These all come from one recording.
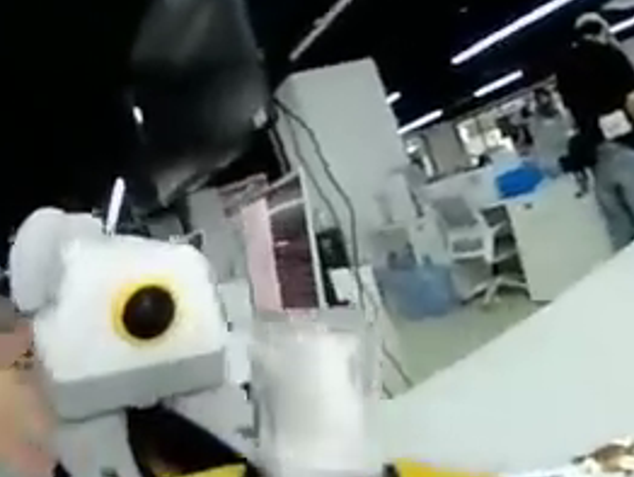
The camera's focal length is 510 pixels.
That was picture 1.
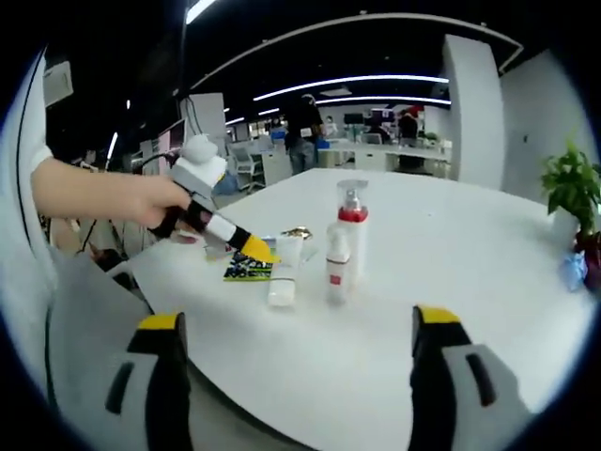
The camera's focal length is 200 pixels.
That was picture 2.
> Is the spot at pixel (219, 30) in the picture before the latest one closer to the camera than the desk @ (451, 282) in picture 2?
no
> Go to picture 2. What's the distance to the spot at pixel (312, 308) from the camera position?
27.1 cm
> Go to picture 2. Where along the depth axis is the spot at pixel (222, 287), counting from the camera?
32.8 cm
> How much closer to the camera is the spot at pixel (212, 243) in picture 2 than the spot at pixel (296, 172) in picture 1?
52.0 cm
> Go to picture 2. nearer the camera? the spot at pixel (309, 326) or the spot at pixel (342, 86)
the spot at pixel (309, 326)
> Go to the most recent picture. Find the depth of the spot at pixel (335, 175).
103.0 cm
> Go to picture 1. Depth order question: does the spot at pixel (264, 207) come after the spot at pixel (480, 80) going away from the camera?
no
